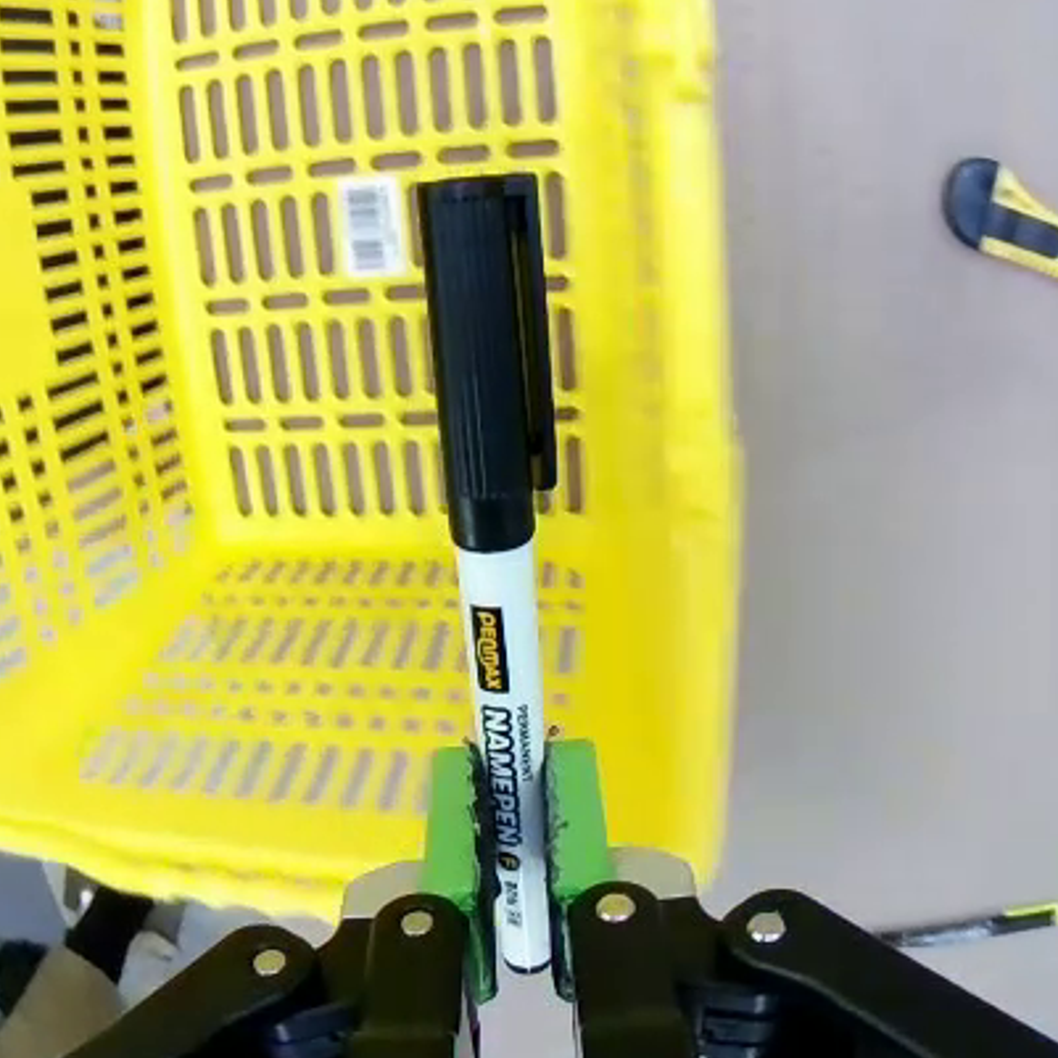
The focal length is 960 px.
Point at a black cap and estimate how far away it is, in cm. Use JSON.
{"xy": [478, 225], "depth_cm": 10.8}
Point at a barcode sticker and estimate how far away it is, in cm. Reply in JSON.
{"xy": [373, 207], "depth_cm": 37.4}
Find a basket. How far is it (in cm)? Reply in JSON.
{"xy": [104, 127], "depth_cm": 35.3}
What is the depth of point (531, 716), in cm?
13.3
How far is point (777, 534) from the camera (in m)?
0.40
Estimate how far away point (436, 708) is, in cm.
32.4
